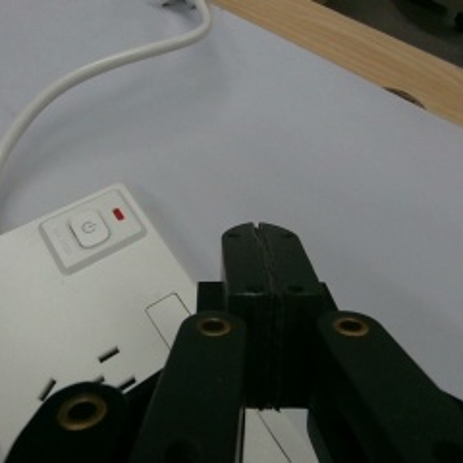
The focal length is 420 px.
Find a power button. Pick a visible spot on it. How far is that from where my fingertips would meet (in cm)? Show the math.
Where the fingertips would meet: pixel (252, 255), depth ≈ 11.2 cm
Power button: pixel (87, 226), depth ≈ 17.6 cm
Ahead = object depth - fingertip depth = 17.6 - 11.2 = 6.4 cm
Right of the fingertips ≈ -6.4 cm
Down from the fingertips ≈ -0.8 cm
Distance = √(ahead² + right² + down²) = √(6.4² + (-6.4)² + (-0.8)²) = 9.1 cm
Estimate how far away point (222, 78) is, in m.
0.274
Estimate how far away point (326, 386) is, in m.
0.068
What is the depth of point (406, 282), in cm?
20.3
